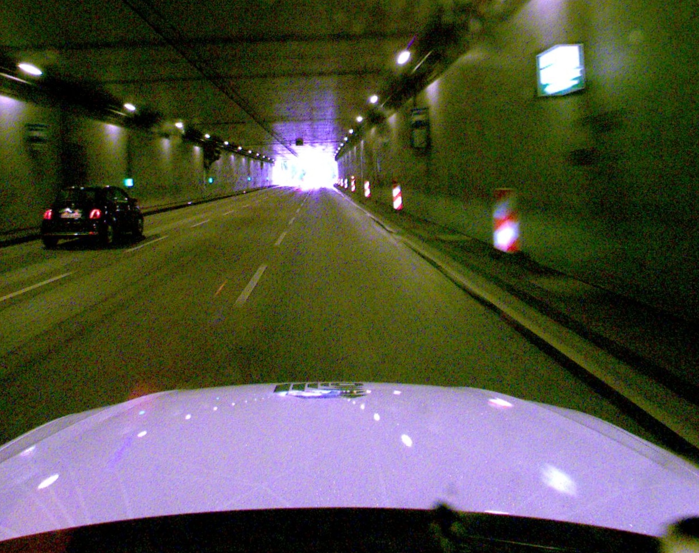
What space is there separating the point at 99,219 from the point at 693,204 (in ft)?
36.2

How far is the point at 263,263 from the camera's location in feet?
33.3

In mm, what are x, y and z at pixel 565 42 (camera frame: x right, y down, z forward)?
(2452, -2620, 6035)

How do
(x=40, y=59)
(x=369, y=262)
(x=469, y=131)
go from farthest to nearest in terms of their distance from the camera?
1. (x=40, y=59)
2. (x=469, y=131)
3. (x=369, y=262)

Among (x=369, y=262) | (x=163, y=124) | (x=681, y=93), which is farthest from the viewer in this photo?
(x=163, y=124)

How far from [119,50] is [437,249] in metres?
9.70

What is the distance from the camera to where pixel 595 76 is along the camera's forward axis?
6.59 metres

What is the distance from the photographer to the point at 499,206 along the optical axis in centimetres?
941

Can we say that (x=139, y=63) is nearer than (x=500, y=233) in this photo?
No

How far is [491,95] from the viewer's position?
10426mm

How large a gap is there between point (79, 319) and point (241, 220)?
571 inches

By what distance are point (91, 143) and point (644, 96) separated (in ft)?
67.2

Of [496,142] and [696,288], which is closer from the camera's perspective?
[696,288]

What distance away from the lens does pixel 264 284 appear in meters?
8.30

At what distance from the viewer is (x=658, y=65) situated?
5.42m

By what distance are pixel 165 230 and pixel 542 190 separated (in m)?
12.0

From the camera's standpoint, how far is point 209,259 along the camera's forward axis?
10806 millimetres

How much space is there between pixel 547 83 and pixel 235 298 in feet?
17.6

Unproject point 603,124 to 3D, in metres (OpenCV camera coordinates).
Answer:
(3.02, -1.80, 6.55)

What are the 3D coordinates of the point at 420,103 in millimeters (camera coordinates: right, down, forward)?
(2322, -5628, 17571)

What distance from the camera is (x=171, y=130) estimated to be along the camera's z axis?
32.5 metres

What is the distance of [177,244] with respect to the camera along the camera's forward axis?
1344 cm

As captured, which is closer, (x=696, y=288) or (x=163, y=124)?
(x=696, y=288)
